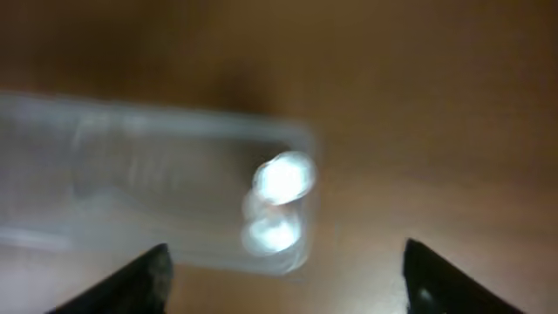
1. From the fingertips, how far forward (along the gripper axis) is the container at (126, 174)?
24.0 cm
2. Is the container leftward or rightward of the gripper?
Left
